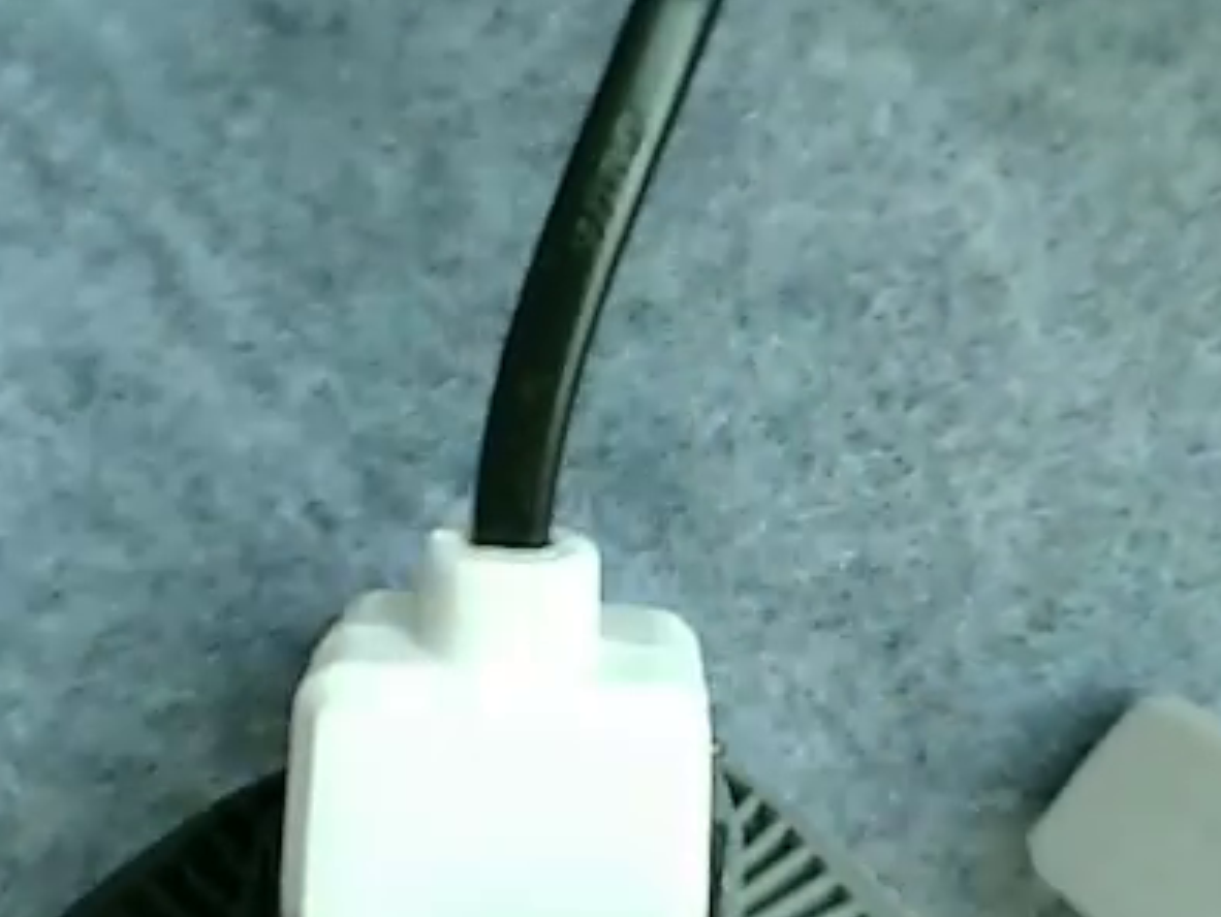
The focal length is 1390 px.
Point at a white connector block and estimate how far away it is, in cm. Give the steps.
Location: (503, 735)
Opposite edges: (286, 887), (706, 908)
Span in pixels = √((706 - 286)² + (908 - 887)²) = 421 px
Actual span ≈ 3.1 cm
Depth = focal length × actual span / span in pixels = 1390 × 3.1 / 421 = 10.2 cm
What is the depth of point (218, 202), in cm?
11.5
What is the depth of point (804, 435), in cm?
12.3
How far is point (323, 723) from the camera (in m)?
0.101
